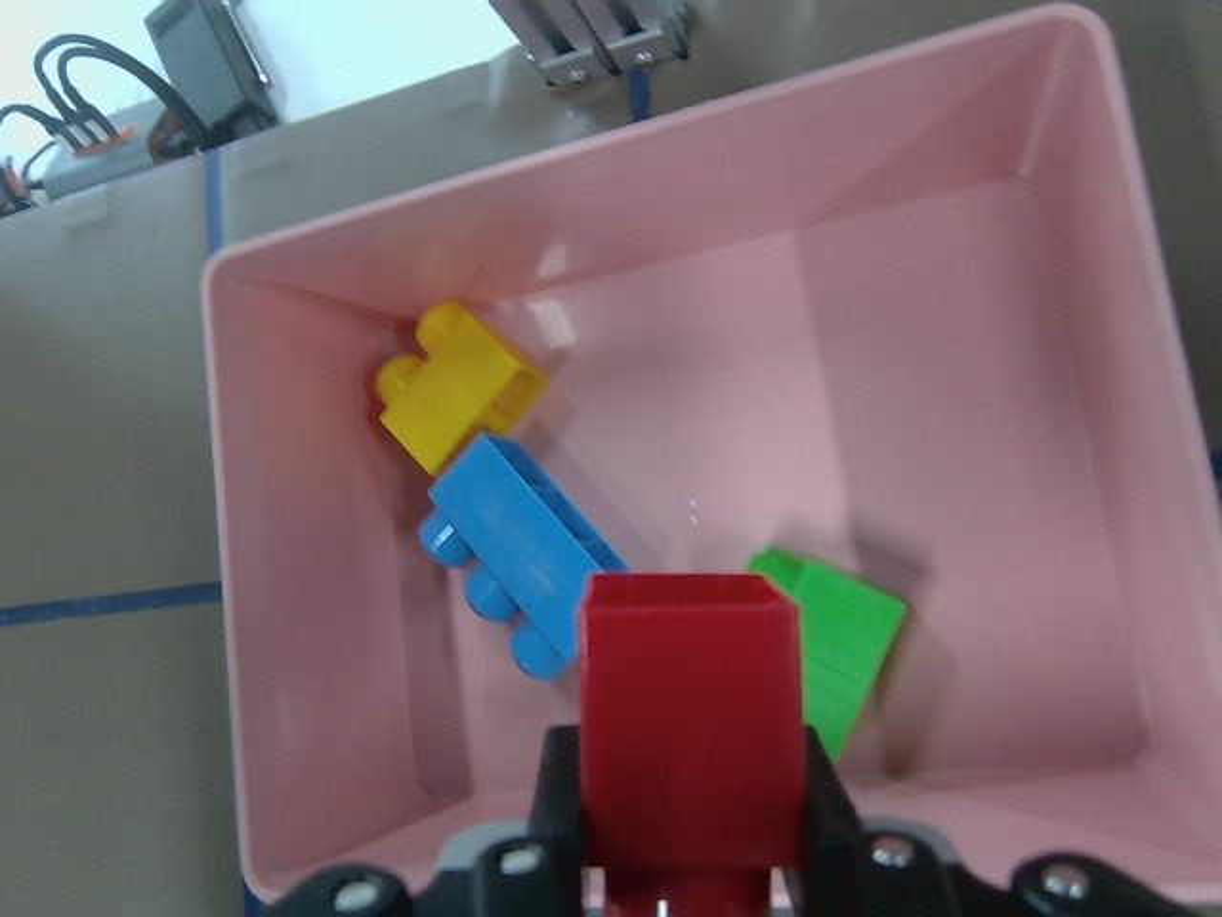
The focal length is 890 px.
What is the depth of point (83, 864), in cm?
47.7
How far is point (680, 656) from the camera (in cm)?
12.8
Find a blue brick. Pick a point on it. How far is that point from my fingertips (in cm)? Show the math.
Where the fingertips would meet: at (680, 778), depth ≈ 16.0 cm
Blue brick: at (503, 514), depth ≈ 36.9 cm
Ahead = object depth - fingertip depth = 36.9 - 16.0 = 20.9 cm
Right of the fingertips ≈ -5.8 cm
Down from the fingertips ≈ -3.4 cm
Total distance = sqrt(ahead^2 + right^2 + down^2) = sqrt(20.9^2 + (-5.8)^2 + (-3.4)^2) = 22.0 cm
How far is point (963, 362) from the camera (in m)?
0.347
